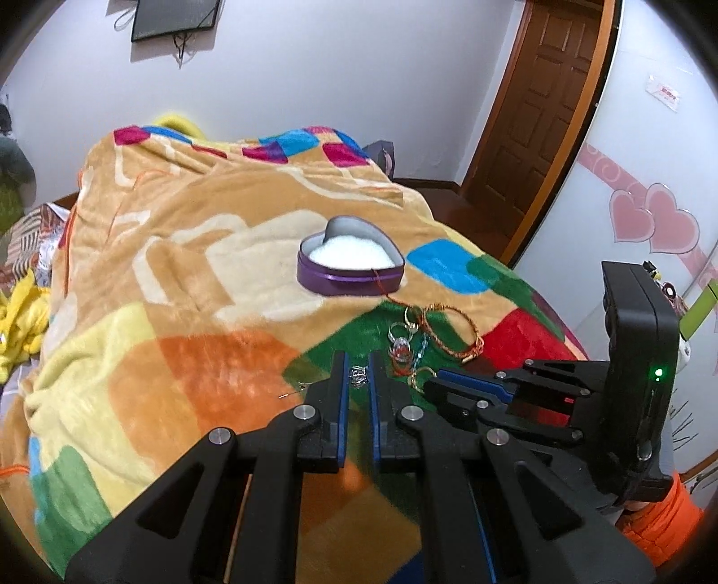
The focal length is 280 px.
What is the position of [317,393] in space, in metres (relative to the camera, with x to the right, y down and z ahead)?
(-0.015, 0.036, 0.091)

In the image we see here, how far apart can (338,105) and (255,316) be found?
1487 millimetres

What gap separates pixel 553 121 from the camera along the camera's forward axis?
1.195 meters

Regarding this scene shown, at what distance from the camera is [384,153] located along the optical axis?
1.371 meters

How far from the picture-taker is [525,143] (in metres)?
1.453

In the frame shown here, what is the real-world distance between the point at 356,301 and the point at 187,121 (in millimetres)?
1359

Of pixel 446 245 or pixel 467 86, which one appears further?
pixel 467 86

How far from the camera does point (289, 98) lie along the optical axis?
113.2 cm

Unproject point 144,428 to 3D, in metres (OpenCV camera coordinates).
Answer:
(-0.110, 0.070, 0.094)

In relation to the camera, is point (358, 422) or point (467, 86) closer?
point (358, 422)

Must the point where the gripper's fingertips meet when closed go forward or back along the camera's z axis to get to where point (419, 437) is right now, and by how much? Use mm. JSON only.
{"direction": "back", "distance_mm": 61}

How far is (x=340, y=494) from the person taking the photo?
115 mm

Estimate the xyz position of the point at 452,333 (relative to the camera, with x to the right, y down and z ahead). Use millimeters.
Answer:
(83, 39, 238)

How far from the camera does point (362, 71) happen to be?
3.806 feet

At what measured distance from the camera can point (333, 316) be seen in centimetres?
22.7

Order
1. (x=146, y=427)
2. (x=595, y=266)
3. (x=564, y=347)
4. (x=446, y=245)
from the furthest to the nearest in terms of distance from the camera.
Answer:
1. (x=595, y=266)
2. (x=446, y=245)
3. (x=564, y=347)
4. (x=146, y=427)

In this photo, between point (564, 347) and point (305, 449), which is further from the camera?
point (564, 347)

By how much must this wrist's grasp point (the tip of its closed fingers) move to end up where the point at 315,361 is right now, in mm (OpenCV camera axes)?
(-32, 18, 64)

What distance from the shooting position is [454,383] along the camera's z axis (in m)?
0.166

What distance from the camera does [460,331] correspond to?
239mm

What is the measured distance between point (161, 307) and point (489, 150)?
2.225m

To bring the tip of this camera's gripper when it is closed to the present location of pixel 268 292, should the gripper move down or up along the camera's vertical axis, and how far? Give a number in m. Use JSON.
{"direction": "up", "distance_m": 0.032}

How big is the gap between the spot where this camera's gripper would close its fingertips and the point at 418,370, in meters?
0.092

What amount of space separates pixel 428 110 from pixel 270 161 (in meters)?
1.409

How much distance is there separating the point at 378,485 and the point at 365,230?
0.252 metres

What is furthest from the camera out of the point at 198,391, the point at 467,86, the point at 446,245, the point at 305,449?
the point at 467,86

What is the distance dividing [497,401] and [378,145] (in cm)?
150.6
